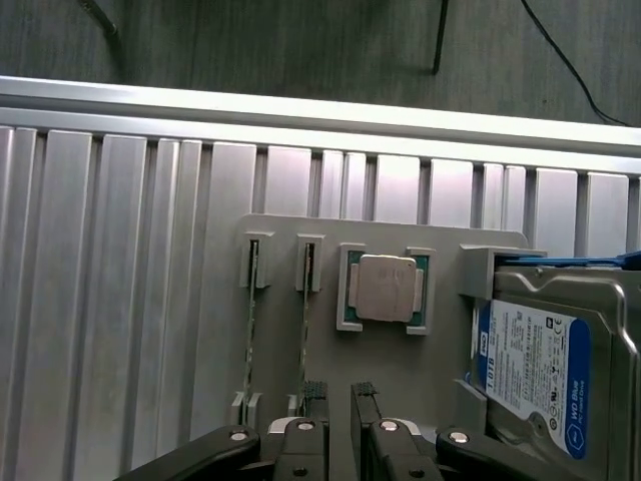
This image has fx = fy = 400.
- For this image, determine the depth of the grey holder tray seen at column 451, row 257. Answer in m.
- ~0.281 m.
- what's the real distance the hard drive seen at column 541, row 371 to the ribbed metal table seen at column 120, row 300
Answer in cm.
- ~26.6 cm.
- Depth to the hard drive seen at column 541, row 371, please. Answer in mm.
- ~191 mm.
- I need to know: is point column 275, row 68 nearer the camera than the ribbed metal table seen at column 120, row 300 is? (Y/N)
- N.
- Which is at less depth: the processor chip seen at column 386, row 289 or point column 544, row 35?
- The processor chip seen at column 386, row 289.
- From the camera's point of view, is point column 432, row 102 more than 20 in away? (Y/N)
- Y.
